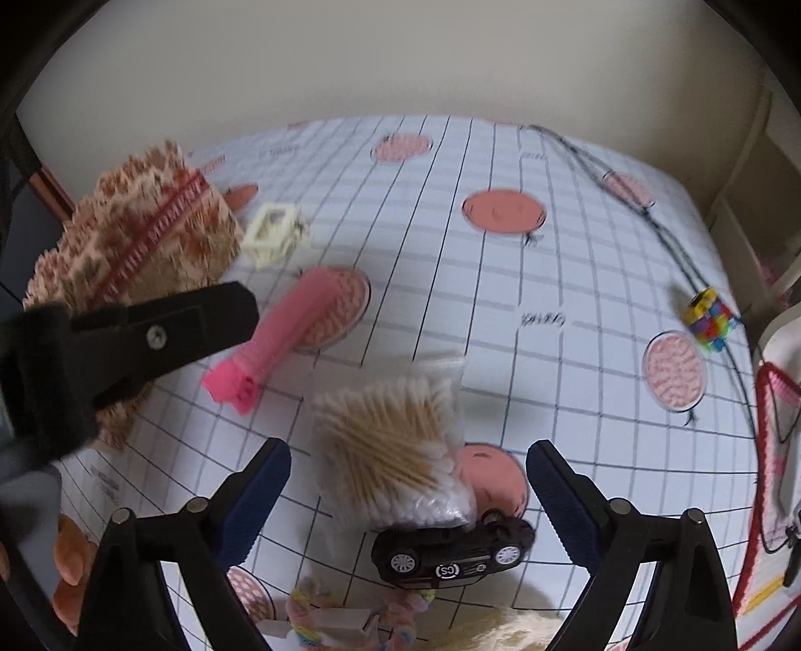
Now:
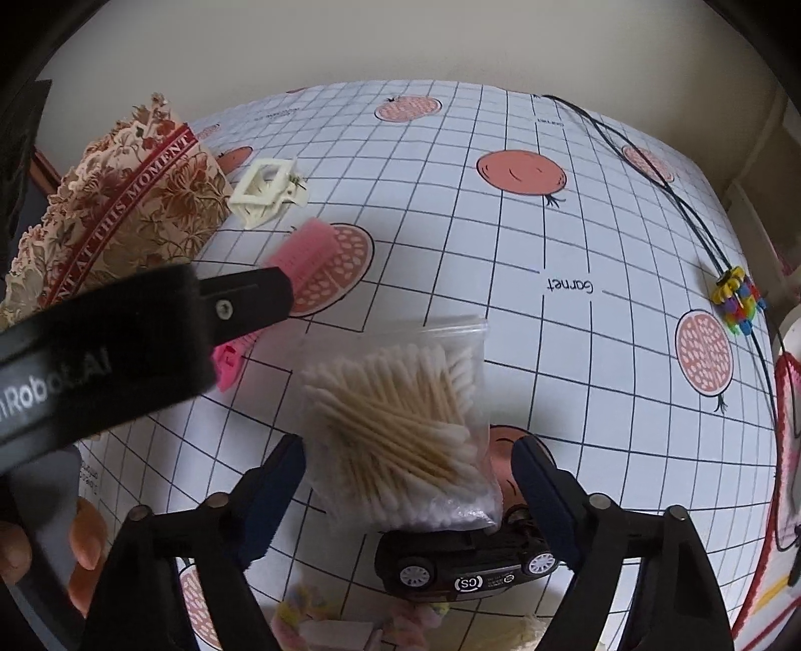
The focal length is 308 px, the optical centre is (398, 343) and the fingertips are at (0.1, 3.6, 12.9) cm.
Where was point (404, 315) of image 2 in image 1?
[396, 350]
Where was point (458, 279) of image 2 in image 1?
[443, 316]
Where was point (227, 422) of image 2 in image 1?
[246, 441]
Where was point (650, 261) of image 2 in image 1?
[622, 289]
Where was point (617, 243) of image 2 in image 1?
[591, 273]
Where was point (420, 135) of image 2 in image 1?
[412, 177]
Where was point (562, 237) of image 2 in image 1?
[539, 272]
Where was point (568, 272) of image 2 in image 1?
[542, 305]
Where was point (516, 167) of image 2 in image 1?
[499, 206]
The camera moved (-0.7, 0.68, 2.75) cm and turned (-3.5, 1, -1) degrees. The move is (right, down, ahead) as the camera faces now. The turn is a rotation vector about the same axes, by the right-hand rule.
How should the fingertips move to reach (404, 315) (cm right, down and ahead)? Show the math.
Match in image 1: (396, 350)
Lens distortion: small
Corrected for the turn = (396, 350) rotated by (3.5, -1, 1) degrees = (391, 331)
Parallax in y = 331 - 315 = 16 px
Pixels from centre = 331 - 343 = -12 px
Depth = (focal length * move down - pixels from centre * move ahead) / parallax = (308 * 0.68 - (-12) * 2.75) / 16 = (209.44 - (-33)) / 16 = 242.44 / 16 = 15.2 cm
Right of the camera = (x - centre x) * depth / focal length = (404 - 398) * 15.2 / 308 = 0.3 cm
Down from the camera = (y - centre y) * depth / focal length = (315 - 343) * 15.2 / 308 = -1.4 cm
Offset = (right, down, depth) - fingertips = (0.3, -1.4, 15.2) - (0.1, 3.6, 12.9) = (0.2, -5.0, 2.3) cm
Would closing now pinch that exact spot? no
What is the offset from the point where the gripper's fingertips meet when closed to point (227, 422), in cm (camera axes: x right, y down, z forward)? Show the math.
Match in image 1: (246, 441)
Lens distortion: too large to triangulate
Depth by eye: about 14.2 cm
Right of the camera: about -9.1 cm
Down from the camera: about 4.2 cm
Offset = (right, down, depth) - fingertips = (-9.1, 4.2, 14.2) - (0.1, 3.6, 12.9) = (-9.2, 0.6, 1.3) cm
Would closing now pinch that exact spot? no
